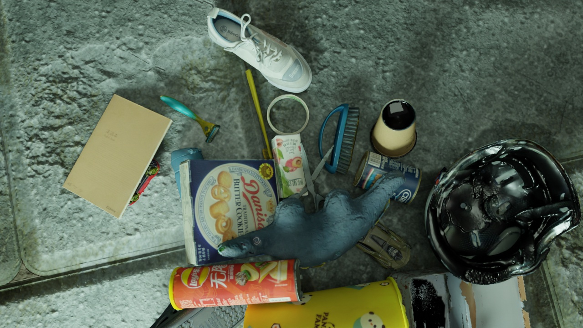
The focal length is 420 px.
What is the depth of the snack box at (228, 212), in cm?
76.6
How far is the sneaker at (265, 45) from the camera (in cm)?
82.5
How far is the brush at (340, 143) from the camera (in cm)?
82.7
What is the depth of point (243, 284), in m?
0.662
